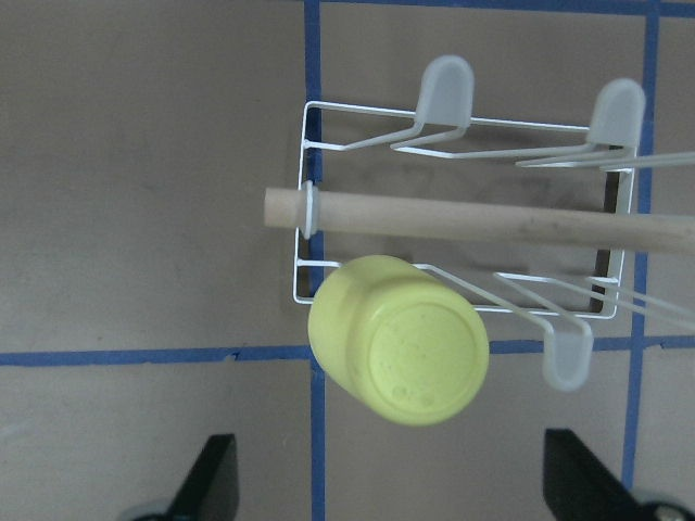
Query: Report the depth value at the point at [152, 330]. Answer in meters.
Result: 0.341
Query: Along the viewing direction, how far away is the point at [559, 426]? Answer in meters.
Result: 0.378
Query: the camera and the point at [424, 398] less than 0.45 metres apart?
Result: Yes.
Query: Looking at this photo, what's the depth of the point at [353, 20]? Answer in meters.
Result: 0.329
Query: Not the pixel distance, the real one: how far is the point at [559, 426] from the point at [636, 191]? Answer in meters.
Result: 0.181
